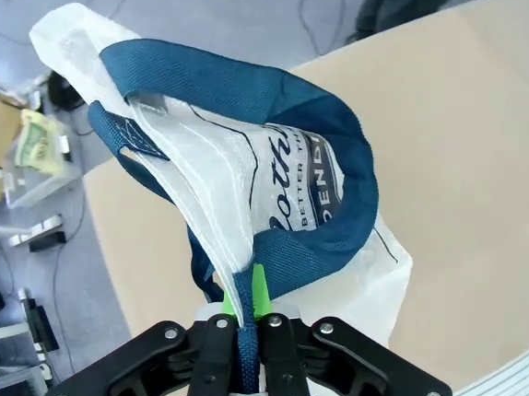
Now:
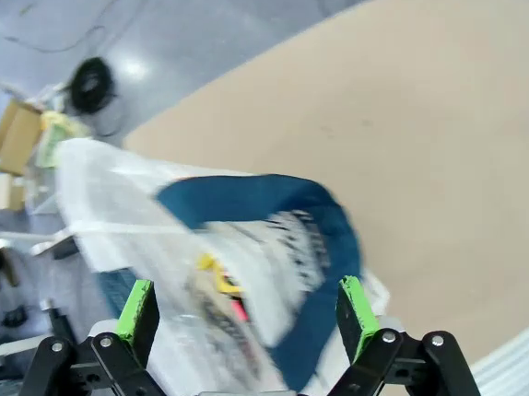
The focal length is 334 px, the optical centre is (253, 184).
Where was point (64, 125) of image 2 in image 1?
[42, 124]
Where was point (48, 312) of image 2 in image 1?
[24, 302]
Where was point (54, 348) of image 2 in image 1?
on the gripper
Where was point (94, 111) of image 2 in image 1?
[71, 109]
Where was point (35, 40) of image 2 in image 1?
[18, 29]
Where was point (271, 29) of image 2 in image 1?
[248, 35]
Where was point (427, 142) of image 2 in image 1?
hidden
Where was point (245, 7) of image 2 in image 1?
[224, 11]
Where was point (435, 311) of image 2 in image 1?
hidden
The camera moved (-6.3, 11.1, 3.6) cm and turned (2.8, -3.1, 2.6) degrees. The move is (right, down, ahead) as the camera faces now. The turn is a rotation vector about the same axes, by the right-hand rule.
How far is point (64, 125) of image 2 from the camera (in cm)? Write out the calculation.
Match in image 1: (42, 124)
Lens distortion: too large to triangulate
Depth by eye ≈ 152.3 cm
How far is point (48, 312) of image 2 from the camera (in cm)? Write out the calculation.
Match in image 1: (24, 302)
Lens distortion: too large to triangulate
Depth by eye ≈ 169.0 cm
